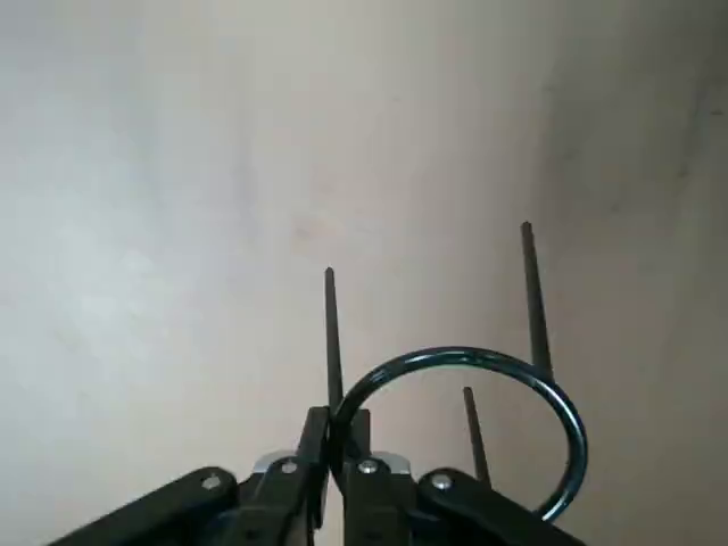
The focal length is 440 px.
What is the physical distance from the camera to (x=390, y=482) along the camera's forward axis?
0.10m

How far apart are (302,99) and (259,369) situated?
211 mm

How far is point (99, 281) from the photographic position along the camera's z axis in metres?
0.34

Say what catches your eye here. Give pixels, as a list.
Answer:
- black wire tripod (476, 435)

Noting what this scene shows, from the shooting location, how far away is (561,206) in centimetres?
32.1

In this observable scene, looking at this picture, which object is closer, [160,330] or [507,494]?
[160,330]

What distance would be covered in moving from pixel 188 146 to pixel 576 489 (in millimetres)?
302

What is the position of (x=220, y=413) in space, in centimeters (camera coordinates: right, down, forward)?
(-12.4, 11.8, 37.4)

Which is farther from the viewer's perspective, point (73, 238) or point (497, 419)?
point (497, 419)

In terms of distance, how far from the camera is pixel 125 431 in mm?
380

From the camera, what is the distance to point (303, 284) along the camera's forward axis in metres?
0.34

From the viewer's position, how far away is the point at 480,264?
334 mm

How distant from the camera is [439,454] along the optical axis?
38.5 centimetres

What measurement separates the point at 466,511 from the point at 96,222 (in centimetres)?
33.5

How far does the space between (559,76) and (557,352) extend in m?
0.21

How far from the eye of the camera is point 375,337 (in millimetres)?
352

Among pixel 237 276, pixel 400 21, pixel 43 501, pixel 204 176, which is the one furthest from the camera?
pixel 43 501

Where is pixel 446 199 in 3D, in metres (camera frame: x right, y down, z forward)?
(0.059, -0.055, 0.320)
